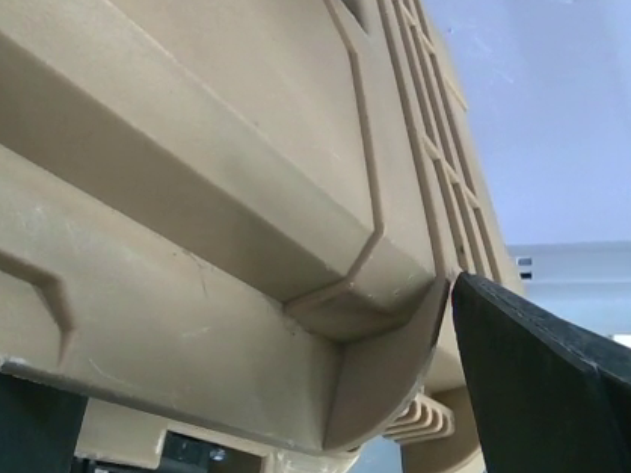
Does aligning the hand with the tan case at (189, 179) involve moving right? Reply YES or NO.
NO
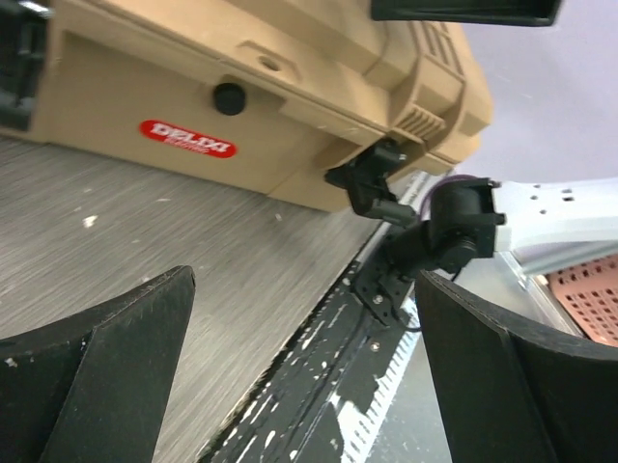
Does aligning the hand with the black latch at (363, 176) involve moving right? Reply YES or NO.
YES
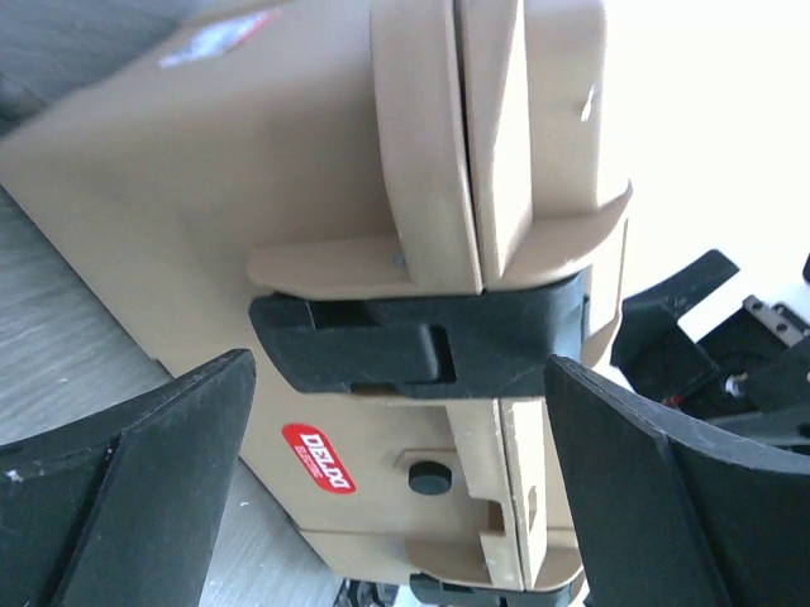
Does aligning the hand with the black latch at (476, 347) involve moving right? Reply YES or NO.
YES
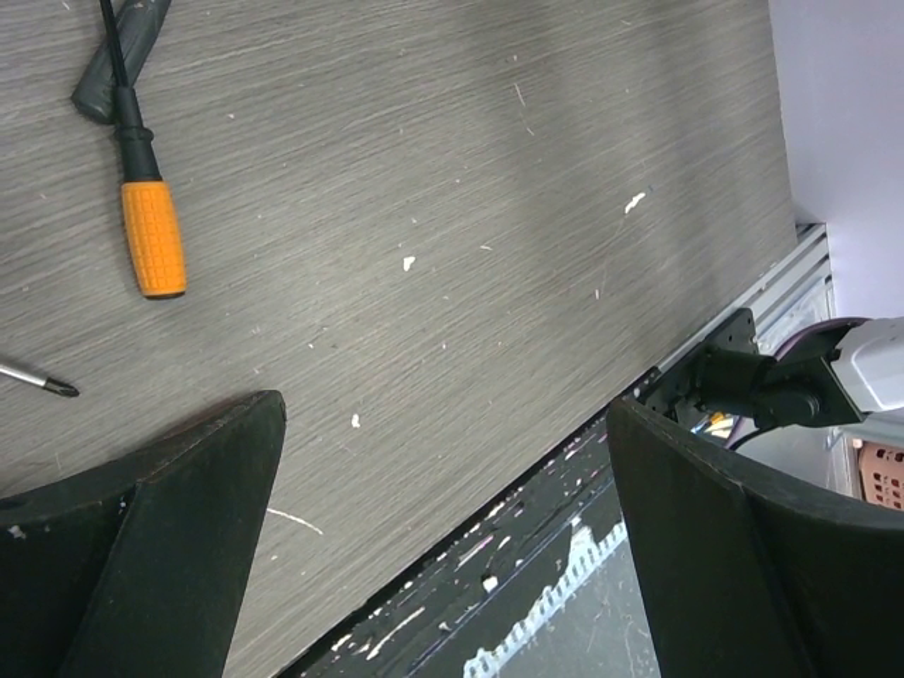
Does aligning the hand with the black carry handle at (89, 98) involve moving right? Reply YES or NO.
NO
